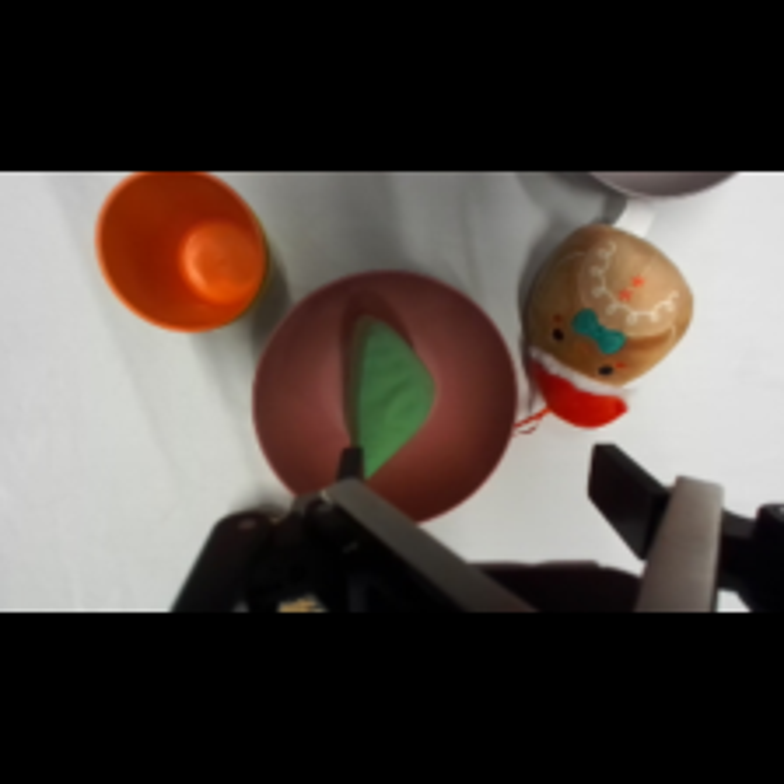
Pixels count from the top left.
- Estimate the flat bright green triangle block's real width, not how big it looks in the image. Use a full sentence.
- The width across the flat bright green triangle block works out to 2.5 inches.
- Tell me the distance between the camera and the flat bright green triangle block. Use a full sentence.
- From the lens, the flat bright green triangle block is about 12.3 inches away.
- How long is the flat bright green triangle block, measured along its longest visible side? Use a full sentence.
- The estimated length of the flat bright green triangle block is 3.8 inches.
